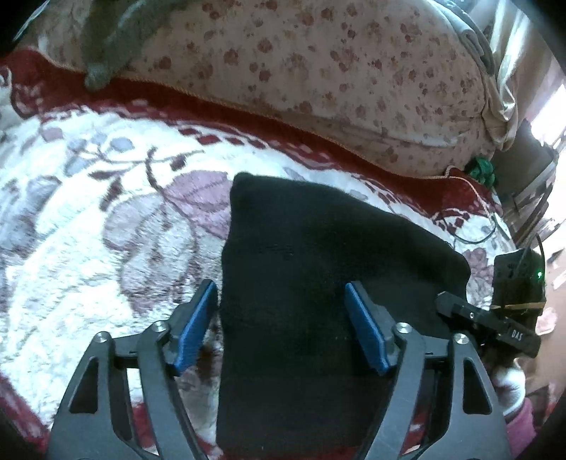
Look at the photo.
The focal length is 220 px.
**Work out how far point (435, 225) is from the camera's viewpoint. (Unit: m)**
0.40 meters.

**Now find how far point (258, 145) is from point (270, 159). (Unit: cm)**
3 centimeters.

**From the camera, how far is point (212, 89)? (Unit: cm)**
29 centimeters.

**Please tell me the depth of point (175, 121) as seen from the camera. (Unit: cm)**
22 centimeters.

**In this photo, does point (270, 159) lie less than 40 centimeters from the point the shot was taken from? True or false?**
True.

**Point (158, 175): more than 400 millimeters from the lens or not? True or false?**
False.

